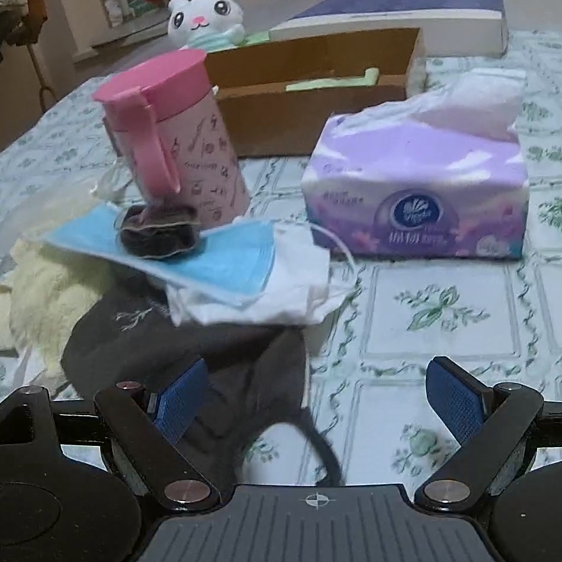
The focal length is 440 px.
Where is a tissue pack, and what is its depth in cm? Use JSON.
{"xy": [404, 188], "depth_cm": 24.8}
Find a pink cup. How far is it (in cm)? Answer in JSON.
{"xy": [161, 111], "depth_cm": 27.8}
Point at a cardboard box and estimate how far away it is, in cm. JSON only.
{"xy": [457, 22], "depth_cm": 52.7}
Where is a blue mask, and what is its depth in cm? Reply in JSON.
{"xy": [230, 266], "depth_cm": 28.1}
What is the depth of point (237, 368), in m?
0.22
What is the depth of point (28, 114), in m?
1.43
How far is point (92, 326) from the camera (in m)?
0.24
